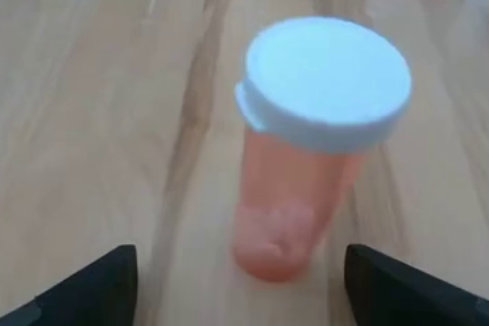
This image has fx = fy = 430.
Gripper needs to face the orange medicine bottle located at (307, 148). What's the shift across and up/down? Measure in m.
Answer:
Getting the TCP in line with the orange medicine bottle located at (307, 148) takes 0.006 m right and 0.039 m up.
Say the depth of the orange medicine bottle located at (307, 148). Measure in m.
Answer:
In camera coordinates, the orange medicine bottle located at (307, 148) has a depth of 0.067 m.
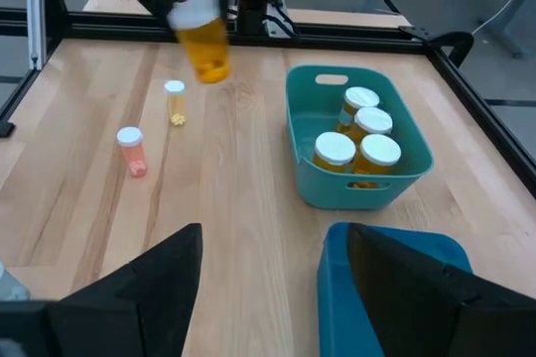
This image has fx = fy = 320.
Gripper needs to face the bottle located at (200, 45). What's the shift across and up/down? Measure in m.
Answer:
Getting the TCP in line with the bottle located at (200, 45) takes 0.050 m left and 0.068 m up.
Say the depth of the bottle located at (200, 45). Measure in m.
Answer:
In camera coordinates, the bottle located at (200, 45) has a depth of 0.288 m.
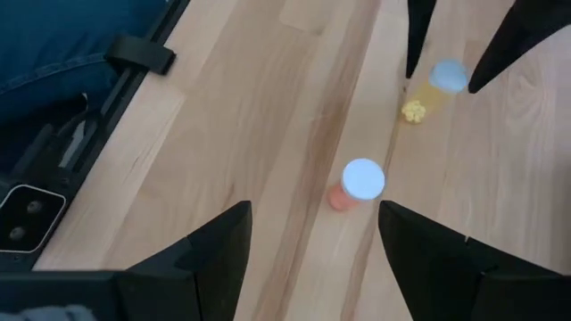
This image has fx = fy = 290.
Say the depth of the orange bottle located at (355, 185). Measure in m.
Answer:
In camera coordinates, the orange bottle located at (355, 185) has a depth of 0.174 m.
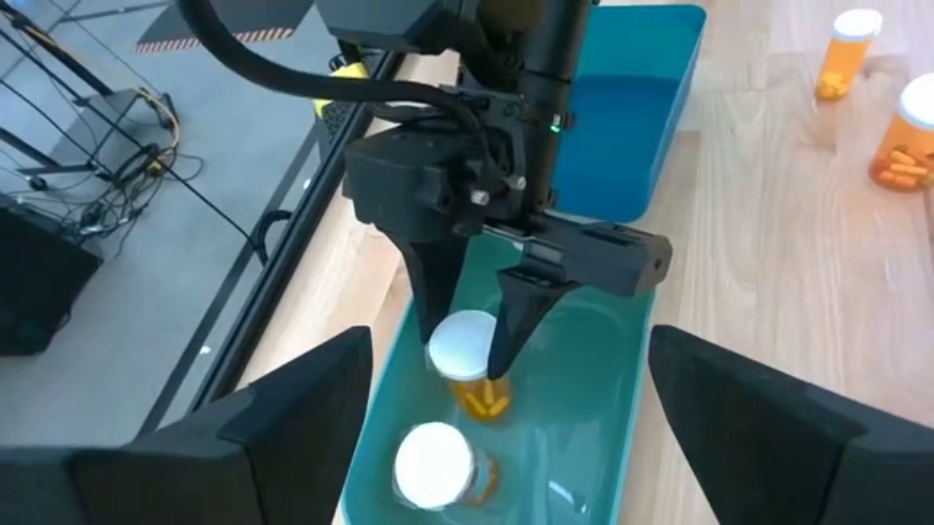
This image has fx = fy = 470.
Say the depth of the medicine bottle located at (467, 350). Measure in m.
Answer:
In camera coordinates, the medicine bottle located at (467, 350) has a depth of 0.267 m.
